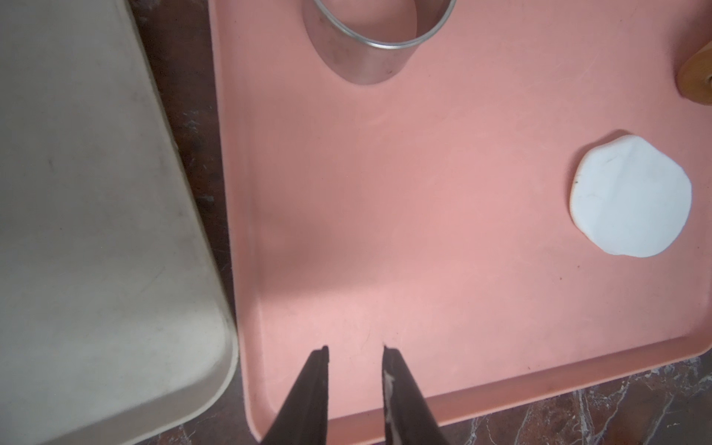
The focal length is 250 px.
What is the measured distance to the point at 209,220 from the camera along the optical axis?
0.13m

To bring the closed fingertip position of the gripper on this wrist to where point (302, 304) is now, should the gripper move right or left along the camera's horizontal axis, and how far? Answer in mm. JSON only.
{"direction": "left", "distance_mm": 29}

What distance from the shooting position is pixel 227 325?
0.421 feet

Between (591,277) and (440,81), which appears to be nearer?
(440,81)

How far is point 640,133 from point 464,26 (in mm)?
158

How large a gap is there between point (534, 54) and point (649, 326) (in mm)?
227

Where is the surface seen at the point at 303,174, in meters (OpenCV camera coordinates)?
(-0.027, -0.023, 0.134)

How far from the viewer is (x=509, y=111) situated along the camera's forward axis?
15.7cm

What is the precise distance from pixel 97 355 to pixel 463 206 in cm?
20.8

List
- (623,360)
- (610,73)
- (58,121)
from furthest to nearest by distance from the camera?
1. (623,360)
2. (610,73)
3. (58,121)

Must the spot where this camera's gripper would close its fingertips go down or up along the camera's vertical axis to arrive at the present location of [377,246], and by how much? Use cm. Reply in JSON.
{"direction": "up", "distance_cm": 3.7}

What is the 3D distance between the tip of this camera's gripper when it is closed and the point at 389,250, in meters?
0.07

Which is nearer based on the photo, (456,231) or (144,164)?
(144,164)

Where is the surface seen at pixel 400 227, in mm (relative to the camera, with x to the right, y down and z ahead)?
(28, 3, 148)

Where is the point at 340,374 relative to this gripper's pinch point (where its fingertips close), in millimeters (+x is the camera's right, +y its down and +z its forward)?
(-8, 35, 54)

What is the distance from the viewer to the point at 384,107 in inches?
5.50

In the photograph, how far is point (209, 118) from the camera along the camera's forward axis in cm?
12.4

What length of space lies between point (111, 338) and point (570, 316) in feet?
0.94

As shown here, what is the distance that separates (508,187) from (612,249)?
0.344 feet

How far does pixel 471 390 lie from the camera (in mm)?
170

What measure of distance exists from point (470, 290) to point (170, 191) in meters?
0.18

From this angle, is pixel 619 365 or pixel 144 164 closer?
pixel 144 164

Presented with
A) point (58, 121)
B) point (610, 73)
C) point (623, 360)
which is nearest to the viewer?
point (58, 121)

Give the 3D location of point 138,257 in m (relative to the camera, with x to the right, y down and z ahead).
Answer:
(-0.104, 0.016, 0.120)

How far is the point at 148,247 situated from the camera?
0.396 ft

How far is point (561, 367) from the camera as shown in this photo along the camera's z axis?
0.19 meters

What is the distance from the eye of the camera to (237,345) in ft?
0.41
